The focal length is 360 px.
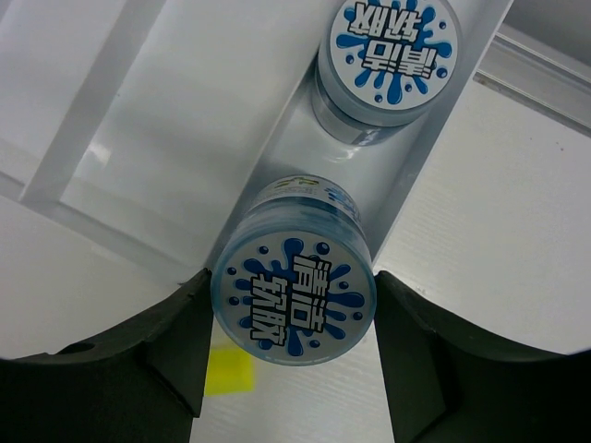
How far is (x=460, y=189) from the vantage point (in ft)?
0.779

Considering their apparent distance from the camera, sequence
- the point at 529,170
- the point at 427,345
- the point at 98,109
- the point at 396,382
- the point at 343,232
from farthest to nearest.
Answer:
the point at 529,170 → the point at 98,109 → the point at 343,232 → the point at 396,382 → the point at 427,345

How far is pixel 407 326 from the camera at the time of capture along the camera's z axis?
10.0 cm

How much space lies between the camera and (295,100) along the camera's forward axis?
0.226 metres

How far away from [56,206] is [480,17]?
285mm

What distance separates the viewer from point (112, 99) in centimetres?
22.0

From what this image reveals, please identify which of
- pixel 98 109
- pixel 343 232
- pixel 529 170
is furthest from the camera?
pixel 529 170

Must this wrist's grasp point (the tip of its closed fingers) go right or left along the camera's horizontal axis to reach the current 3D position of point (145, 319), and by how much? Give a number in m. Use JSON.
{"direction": "left", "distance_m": 0.038}

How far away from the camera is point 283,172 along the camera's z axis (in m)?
0.228

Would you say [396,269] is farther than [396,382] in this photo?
Yes

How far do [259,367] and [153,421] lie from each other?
160mm

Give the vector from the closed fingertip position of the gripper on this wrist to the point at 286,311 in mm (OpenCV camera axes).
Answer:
(-3, 11, -11)

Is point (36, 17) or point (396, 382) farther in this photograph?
point (36, 17)

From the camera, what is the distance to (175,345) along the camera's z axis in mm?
94

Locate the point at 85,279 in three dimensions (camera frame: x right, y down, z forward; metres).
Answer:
(-0.135, 0.033, 0.224)

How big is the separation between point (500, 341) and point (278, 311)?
79 mm

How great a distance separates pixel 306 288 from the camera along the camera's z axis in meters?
0.135

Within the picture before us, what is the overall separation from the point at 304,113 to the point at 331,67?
2.61 inches

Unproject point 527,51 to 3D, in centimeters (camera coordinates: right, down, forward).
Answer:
(15.6, -12.1, 24.8)

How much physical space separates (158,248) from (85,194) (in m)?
0.055

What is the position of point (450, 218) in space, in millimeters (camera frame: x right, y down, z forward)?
(97, -5, 237)

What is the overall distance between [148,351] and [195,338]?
35 millimetres

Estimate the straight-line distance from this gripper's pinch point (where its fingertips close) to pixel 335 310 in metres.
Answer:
0.022

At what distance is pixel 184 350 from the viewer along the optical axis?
0.101 meters

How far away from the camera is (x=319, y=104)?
20.2 centimetres

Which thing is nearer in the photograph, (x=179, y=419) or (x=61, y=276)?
(x=179, y=419)

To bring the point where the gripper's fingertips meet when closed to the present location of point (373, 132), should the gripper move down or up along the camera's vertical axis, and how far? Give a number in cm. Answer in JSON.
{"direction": "up", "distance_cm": 7.2}
